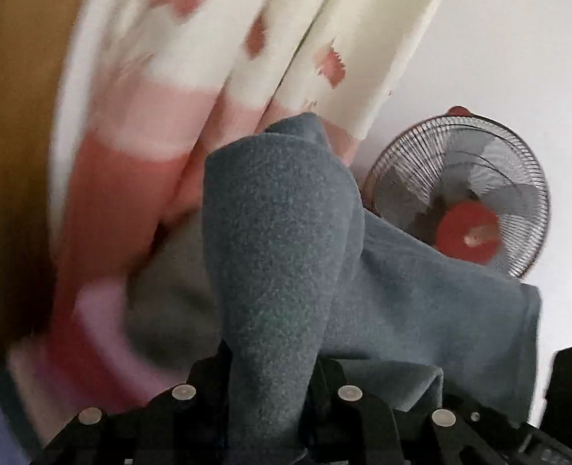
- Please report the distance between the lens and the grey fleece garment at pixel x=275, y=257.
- about 3.4 inches
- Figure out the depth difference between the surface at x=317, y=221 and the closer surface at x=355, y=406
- about 0.9 inches
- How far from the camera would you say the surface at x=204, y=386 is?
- about 3.2 inches
